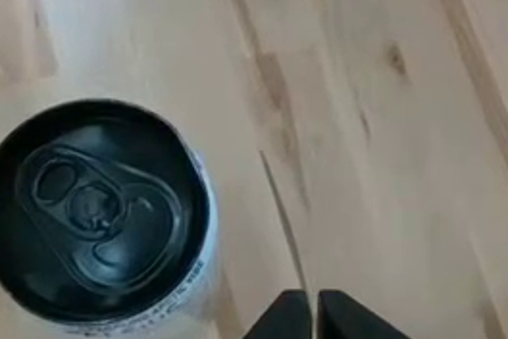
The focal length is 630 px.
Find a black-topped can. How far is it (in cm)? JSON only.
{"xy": [95, 207], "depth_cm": 14.8}
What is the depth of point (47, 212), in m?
0.147
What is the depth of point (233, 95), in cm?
32.2
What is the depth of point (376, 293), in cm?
30.1
